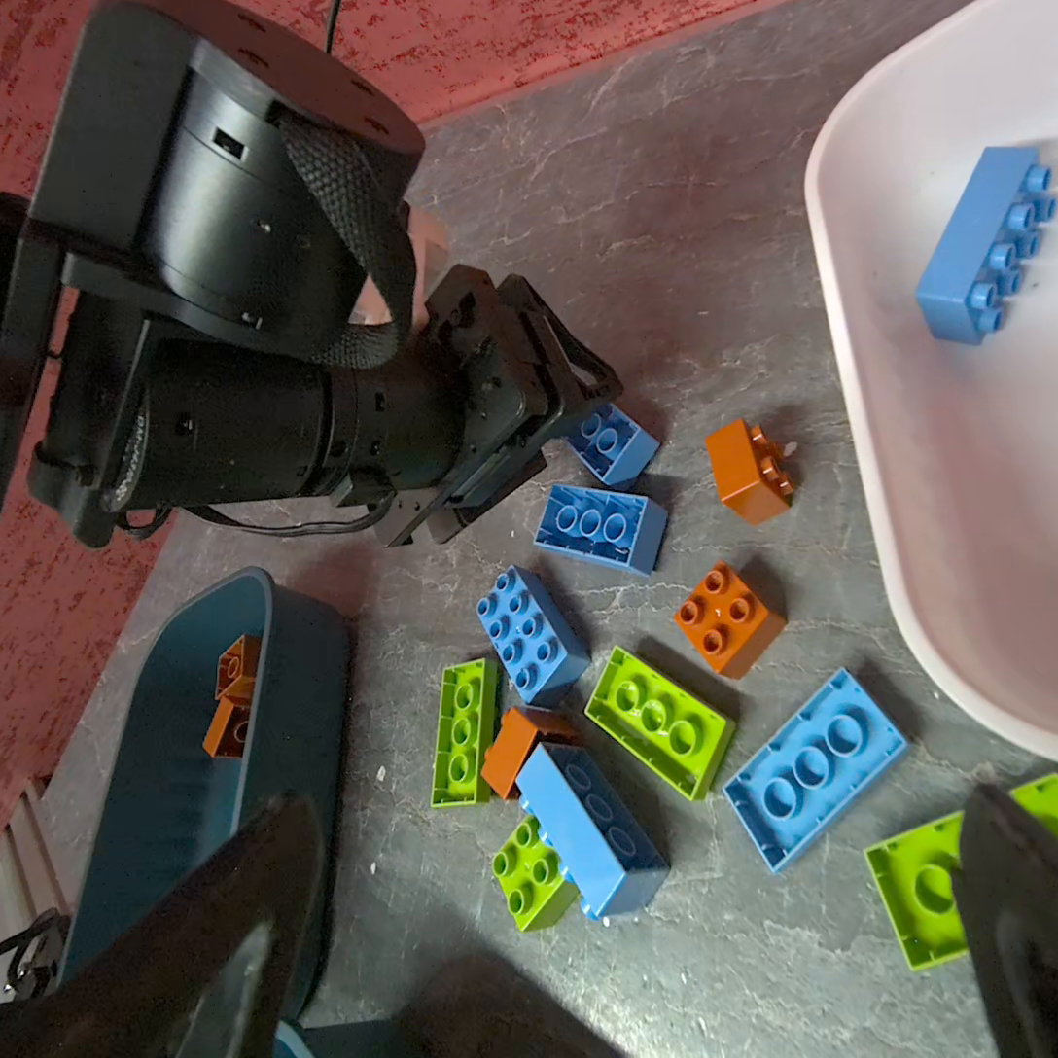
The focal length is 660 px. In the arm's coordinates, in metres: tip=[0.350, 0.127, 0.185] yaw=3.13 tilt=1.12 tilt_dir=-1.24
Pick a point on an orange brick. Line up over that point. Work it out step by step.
Orange brick: pixel (745, 456)
Spot straight below the gripper: (910, 854)
Error right in the image ≈ -0.029 m
Error up in the image ≈ 0.136 m
Image right, in the arm's axes = (cos(yaw), sin(yaw)) = (cos(3.13), sin(3.13)) = (-1.000, 0.012)
Image up, in the arm's axes = (-sin(yaw), cos(yaw)) = (-0.012, -1.000)
Move = error right · image right + error up · image up = -0.029 · (-1.000, 0.012) + 0.136 · (-0.012, -1.000) = (0.027, -0.136) m
Target = tip + move = (0.350, 0.127) + (0.027, -0.136) = (0.377, -0.009) m
Length of the move = √(0.027² + (-0.136)²) = 0.139 m
Lined up already (within 0.02 m)? 0.139 ≥ 0.02, so no
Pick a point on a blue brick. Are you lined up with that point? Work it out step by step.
Blue brick: pixel (835, 744)
Spot straight below the gripper: (910, 854)
Error right in the image ≈ -0.018 m
Error up in the image ≈ 0.033 m
Image right, in the arm's axes = (cos(yaw), sin(yaw)) = (cos(3.13), sin(3.13)) = (-1.000, 0.012)
Image up, in the arm's axes = (-sin(yaw), cos(yaw)) = (-0.012, -1.000)
Move = error right · image right + error up · image up = -0.018 · (-1.000, 0.012) + 0.033 · (-0.012, -1.000) = (0.018, -0.033) m
Target = tip + move = (0.350, 0.127) + (0.018, -0.033) = (0.368, 0.094) m
Length of the move = √(0.018² + (-0.033)²) = 0.038 m
Lined up (within 0.02 m)? 0.038 ≥ 0.02, so no
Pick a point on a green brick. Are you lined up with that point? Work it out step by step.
Green brick: pixel (641, 707)
Spot straight below the gripper: (910, 854)
Error right in the image ≈ -0.100 m
Error up in the image ≈ 0.054 m
Image right, in the arm's axes = (cos(yaw), sin(yaw)) = (cos(3.13), sin(3.13)) = (-1.000, 0.012)
Image up, in the arm's axes = (-sin(yaw), cos(yaw)) = (-0.012, -1.000)
Move = error right · image right + error up · image up = -0.100 · (-1.000, 0.012) + 0.054 · (-0.012, -1.000) = (0.099, -0.055) m
Target = tip + move = (0.350, 0.127) + (0.099, -0.055) = (0.449, 0.072) m
Length of the move = √(0.099² + (-0.055)²) = 0.113 m
Lined up (within 0.02 m)? 0.113 ≥ 0.02, so no
